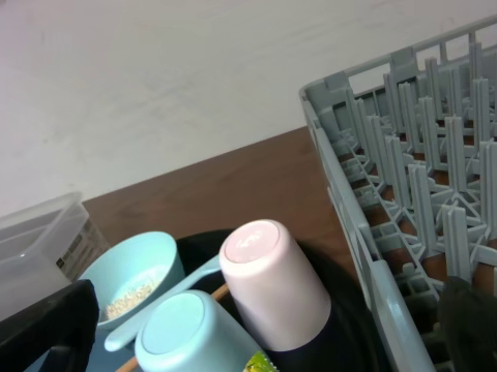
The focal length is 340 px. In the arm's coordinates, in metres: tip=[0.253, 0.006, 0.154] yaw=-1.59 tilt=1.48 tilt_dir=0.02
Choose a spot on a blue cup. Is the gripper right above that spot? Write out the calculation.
Blue cup: pixel (183, 331)
Spot straight below the gripper: below the image
Error right in the image ≈ -0.085 m
Error up in the image ≈ 0.064 m
Image right, in the arm's axes = (cos(yaw), sin(yaw)) = (cos(-1.59), sin(-1.59)) = (-0.019, -1.000)
Image up, in the arm's axes = (-sin(yaw), cos(yaw)) = (1.000, -0.019)
Move = error right × image right + error up × image up = -0.085 × (-0.019, -1.000) + 0.064 × (1.000, -0.019) = (0.066, 0.084) m
Target = tip + move = (0.253, 0.006) + (0.066, 0.084) = (0.319, 0.090) m
Distance to move = √(0.066² + 0.084²) = 0.107 m
Lined up (within 0.02 m)? 0.107 ≥ 0.02, so no
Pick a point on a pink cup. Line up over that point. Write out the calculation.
Pink cup: pixel (271, 284)
Spot straight below the gripper: below the image
Error right in the image ≈ -0.036 m
Error up in the image ≈ 0.103 m
Image right, in the arm's axes = (cos(yaw), sin(yaw)) = (cos(-1.59), sin(-1.59)) = (-0.019, -1.000)
Image up, in the arm's axes = (-sin(yaw), cos(yaw)) = (1.000, -0.019)
Move = error right × image right + error up × image up = -0.036 × (-0.019, -1.000) + 0.103 × (1.000, -0.019) = (0.104, 0.034) m
Target = tip + move = (0.253, 0.006) + (0.104, 0.034) = (0.357, 0.040) m
Distance to move = √(0.104² + 0.034²) = 0.109 m
Lined up before moving (within 0.02 m)? 0.109 ≥ 0.02, so no
